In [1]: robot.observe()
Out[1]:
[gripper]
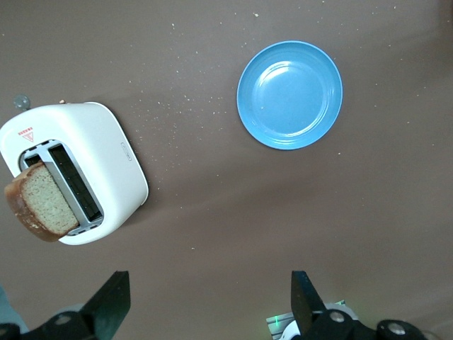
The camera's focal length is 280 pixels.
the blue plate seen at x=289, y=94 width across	19.8 cm
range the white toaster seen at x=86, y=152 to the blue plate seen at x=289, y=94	37.2 cm
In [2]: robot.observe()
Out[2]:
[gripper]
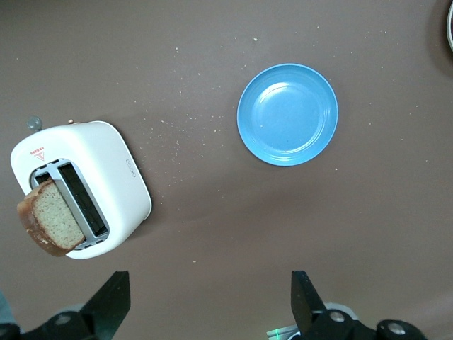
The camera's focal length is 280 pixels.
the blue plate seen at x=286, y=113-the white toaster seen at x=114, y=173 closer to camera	the white toaster
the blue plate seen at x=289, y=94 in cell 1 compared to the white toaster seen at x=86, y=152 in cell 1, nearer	the white toaster
